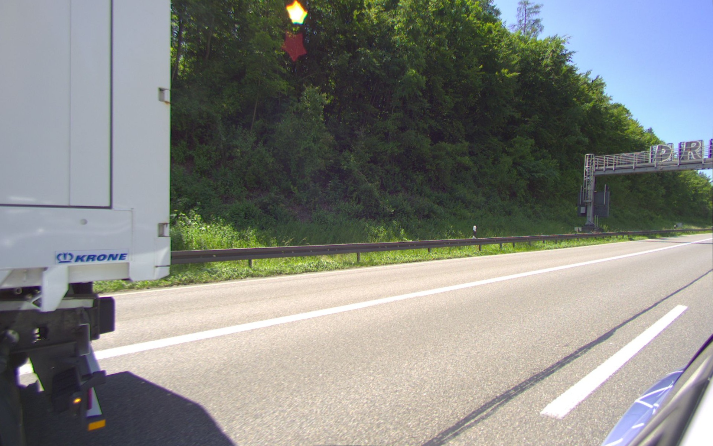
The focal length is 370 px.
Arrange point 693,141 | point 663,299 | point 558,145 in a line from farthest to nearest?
point 558,145 > point 693,141 > point 663,299

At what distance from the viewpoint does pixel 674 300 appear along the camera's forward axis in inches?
280

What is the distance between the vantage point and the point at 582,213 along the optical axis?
3647 centimetres

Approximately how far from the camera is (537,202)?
37.7 metres

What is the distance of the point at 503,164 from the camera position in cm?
3219

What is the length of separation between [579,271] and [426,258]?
5.05 m

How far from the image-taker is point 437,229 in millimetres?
21384

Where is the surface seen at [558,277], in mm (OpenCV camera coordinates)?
(5580, 1523, 9964)

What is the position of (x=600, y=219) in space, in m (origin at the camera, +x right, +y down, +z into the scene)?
(27.77, 0.08, 41.13)

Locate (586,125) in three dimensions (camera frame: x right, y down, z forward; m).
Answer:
(33.23, -12.69, 52.25)

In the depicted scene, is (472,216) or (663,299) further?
(472,216)

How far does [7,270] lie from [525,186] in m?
38.2

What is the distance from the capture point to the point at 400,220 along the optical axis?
2014cm

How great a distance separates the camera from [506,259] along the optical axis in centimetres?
1478

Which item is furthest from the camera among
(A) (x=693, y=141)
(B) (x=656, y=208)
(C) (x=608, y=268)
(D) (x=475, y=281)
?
(B) (x=656, y=208)

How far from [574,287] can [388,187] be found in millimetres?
17524

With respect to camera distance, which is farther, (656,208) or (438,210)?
(656,208)

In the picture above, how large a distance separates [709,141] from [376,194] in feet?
96.7

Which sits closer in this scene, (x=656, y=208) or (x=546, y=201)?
(x=546, y=201)

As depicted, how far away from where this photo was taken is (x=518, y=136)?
38.4 metres

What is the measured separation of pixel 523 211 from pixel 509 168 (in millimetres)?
8182

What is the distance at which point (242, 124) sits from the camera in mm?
2288

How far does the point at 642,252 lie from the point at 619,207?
4062cm
